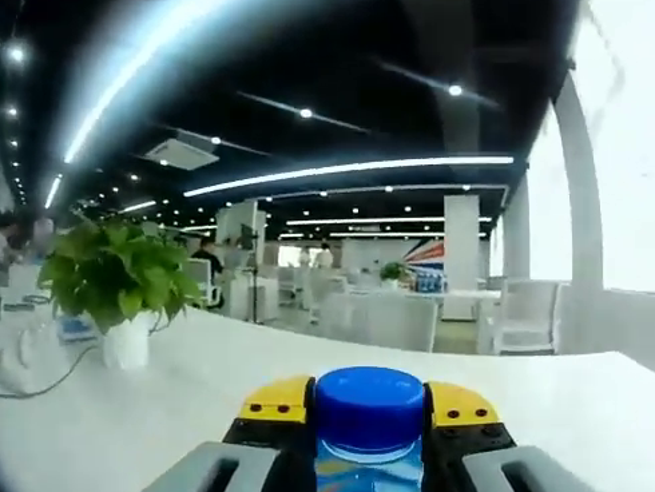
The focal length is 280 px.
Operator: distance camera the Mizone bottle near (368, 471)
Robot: 7.5 centimeters
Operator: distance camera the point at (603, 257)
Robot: 124.9 centimeters
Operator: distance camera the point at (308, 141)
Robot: 361.2 centimeters
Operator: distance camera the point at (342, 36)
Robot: 198.8 centimeters
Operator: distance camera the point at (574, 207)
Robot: 178.5 centimeters
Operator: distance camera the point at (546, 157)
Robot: 250.8 centimeters
